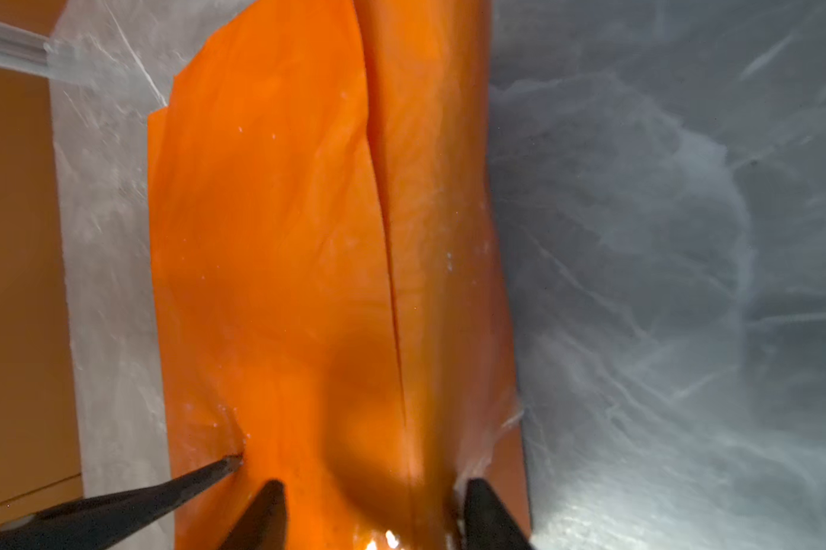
Prompt: Tell me the horizontal and vertical moves to align the end effector with the orange paper seen at (336, 330). (in centimetres)
Response: 1.1 left, 2.8 up

Prompt: How far to go forward till I'm level with the orange paper seen at (336, 330)? (in centimetres) Leave out the unit.
Response: 2.6

